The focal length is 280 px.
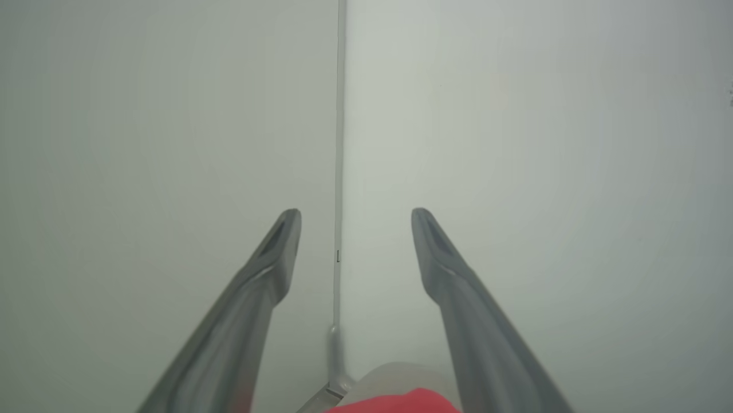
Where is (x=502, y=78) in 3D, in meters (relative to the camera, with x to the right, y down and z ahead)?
(0.292, -0.252, 0.593)

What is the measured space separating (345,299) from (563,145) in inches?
27.31

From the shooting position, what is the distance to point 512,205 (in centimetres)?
60.1

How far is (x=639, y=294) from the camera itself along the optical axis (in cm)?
49.3

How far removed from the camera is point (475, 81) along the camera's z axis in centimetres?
62.1

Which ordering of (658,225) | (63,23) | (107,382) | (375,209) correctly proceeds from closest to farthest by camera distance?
(63,23) < (107,382) < (658,225) < (375,209)

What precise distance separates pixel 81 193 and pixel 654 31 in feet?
2.992

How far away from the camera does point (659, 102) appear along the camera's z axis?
1.513 feet

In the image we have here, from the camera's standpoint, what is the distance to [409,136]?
712 mm

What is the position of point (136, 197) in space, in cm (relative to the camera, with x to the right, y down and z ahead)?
(-32.2, 0.2, 38.0)

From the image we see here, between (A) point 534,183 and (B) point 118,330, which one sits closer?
(B) point 118,330

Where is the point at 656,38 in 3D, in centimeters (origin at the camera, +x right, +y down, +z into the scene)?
(50.9, -27.5, 45.5)

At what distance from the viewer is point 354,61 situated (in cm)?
78.2

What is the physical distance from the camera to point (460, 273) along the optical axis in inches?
2.97

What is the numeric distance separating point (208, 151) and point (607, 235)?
0.745 meters

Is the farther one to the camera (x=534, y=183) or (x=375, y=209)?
(x=375, y=209)

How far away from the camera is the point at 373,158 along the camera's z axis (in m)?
0.771

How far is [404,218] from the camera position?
28.89 inches

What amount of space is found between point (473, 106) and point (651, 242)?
1.388ft

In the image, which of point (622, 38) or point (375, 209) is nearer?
point (622, 38)

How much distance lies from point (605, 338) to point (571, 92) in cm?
48.7

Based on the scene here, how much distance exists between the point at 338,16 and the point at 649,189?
31.56 inches

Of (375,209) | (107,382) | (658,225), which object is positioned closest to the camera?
(107,382)
